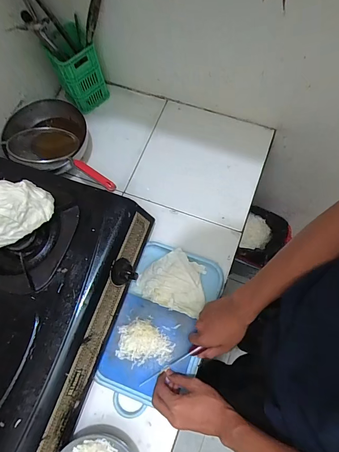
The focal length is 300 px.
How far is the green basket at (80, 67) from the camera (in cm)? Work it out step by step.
Opposite edges: (64, 25), (100, 104)
Physical size: about 21.1 cm
Apparent size = sqrt((100 - 64)^2 + (104 - 25)^2) = 87 px
Depth = focal length * physical size / apparent size = 300 * 21.1 / 87 = 72.8 cm
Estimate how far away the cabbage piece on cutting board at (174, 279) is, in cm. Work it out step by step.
Opposite edges: (138, 276), (204, 305)
Physical size: about 15.5 cm
Apparent size = sqrt((204 - 138)^2 + (305 - 276)^2) = 72 px
Depth = focal length * physical size / apparent size = 300 * 15.5 / 72 = 64.6 cm
